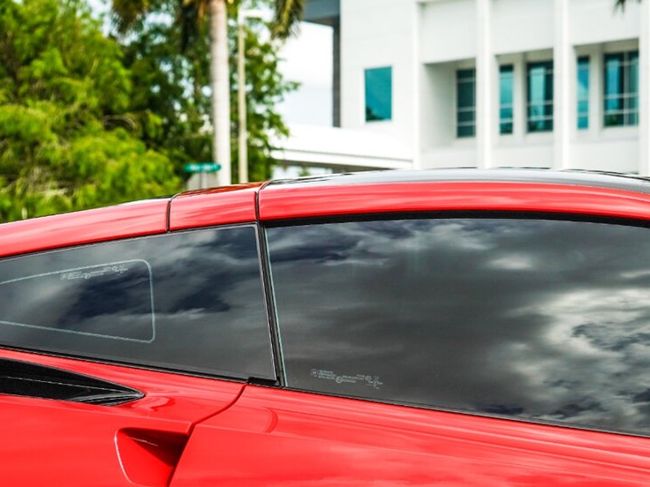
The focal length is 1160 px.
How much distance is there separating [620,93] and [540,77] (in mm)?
3826

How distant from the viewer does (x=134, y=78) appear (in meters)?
28.8

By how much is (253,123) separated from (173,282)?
29.5 meters

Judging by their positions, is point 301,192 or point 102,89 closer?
point 301,192

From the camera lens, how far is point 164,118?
29474 millimetres

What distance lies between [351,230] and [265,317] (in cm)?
21

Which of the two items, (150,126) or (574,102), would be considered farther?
(574,102)

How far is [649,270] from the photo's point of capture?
1884 millimetres

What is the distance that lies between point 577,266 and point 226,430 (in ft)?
2.09

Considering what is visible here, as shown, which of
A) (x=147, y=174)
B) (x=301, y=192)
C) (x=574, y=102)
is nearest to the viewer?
(x=301, y=192)

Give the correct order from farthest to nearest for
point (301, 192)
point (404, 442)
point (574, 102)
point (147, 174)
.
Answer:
1. point (574, 102)
2. point (147, 174)
3. point (301, 192)
4. point (404, 442)

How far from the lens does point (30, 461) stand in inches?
71.1

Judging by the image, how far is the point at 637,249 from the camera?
1900 millimetres

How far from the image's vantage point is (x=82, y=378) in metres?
1.94

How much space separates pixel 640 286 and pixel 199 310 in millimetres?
744

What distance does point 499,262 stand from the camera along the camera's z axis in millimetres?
1929

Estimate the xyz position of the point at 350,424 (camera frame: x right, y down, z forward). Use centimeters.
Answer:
(4, 28, 179)

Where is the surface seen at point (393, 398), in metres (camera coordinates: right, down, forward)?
(0.11, 0.25, 1.84)

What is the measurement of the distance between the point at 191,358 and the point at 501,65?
4947 cm

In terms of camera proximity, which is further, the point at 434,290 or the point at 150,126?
the point at 150,126

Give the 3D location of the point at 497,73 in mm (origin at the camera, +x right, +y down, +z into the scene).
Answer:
(7400, -7281, 49754)

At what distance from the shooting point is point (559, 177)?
6.73 ft

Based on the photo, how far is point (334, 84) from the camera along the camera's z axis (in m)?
60.2
